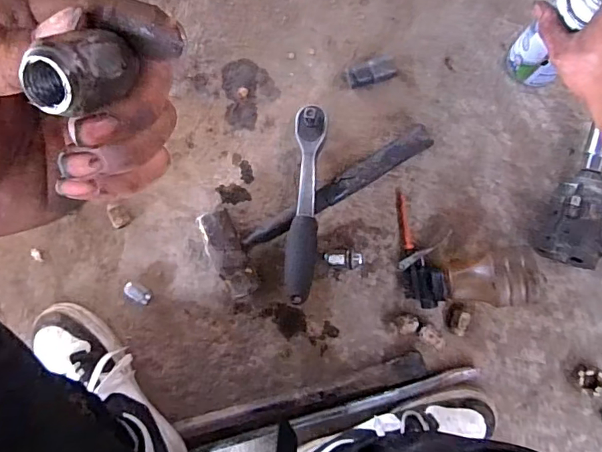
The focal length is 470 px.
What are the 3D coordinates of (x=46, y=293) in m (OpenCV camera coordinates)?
(-0.340, 0.089, 0.638)

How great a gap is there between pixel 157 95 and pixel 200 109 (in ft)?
1.518

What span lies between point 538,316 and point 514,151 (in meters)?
0.214

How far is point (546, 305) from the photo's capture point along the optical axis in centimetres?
61.3

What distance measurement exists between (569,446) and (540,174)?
356 mm

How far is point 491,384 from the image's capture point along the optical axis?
62.3 centimetres

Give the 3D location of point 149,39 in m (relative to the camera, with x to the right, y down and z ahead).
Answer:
(-0.046, -0.057, 0.142)

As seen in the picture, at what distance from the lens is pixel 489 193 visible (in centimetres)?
60.1

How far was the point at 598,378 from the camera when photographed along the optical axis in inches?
23.60

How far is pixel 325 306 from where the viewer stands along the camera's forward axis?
0.624m

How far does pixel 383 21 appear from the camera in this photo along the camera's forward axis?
0.594 m

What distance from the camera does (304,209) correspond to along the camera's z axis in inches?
22.64

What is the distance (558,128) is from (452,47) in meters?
0.169

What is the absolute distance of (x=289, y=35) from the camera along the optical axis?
0.600m

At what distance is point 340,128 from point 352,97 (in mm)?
42

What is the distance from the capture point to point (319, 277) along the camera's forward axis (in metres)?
0.617

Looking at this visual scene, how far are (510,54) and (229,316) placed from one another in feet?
1.590

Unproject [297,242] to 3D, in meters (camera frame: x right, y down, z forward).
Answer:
(-0.004, 0.019, 0.564)
